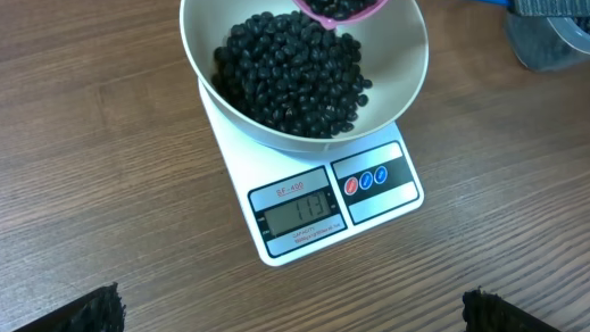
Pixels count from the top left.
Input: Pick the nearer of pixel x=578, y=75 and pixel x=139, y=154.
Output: pixel x=139, y=154
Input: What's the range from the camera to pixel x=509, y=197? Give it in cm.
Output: 35.3 centimetres
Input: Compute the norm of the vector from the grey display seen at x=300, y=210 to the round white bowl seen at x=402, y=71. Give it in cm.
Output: 13.2 centimetres
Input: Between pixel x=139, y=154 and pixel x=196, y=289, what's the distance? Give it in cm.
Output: 11.8 centimetres
